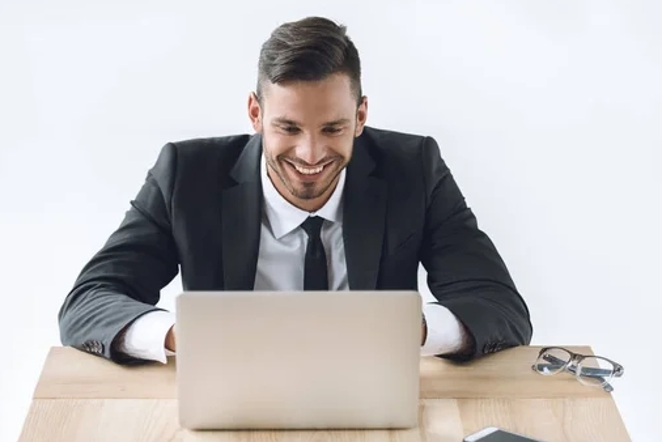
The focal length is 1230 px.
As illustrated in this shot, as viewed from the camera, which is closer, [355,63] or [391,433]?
[391,433]

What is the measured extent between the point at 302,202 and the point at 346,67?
35 cm

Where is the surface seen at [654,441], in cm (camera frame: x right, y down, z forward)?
(106, 72, 402)

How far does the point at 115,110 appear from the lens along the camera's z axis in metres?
4.34

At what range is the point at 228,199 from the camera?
2.92 m

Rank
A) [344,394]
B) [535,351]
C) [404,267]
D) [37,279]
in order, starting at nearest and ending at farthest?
[344,394] → [535,351] → [404,267] → [37,279]

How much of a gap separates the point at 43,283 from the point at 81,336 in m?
1.87

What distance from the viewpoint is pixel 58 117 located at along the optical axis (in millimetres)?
4345

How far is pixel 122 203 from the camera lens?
4.34 metres

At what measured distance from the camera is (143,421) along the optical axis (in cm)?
213

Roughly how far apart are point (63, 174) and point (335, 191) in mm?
1697

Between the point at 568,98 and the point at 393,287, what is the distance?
5.83ft

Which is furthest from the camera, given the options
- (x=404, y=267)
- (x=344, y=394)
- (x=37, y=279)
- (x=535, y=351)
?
(x=37, y=279)

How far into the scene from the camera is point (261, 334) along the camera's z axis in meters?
2.01

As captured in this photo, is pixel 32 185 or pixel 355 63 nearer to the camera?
pixel 355 63

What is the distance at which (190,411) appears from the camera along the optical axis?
208 centimetres

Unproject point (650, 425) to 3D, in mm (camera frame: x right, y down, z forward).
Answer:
(1057, 677, 4061)

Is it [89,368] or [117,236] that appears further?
[117,236]

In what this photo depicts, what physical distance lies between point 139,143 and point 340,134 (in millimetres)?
1749

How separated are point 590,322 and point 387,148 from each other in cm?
166

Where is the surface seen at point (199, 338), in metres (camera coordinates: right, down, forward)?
(-0.22, 0.19, 2.01)

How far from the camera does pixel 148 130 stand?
14.3ft

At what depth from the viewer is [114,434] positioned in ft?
6.85
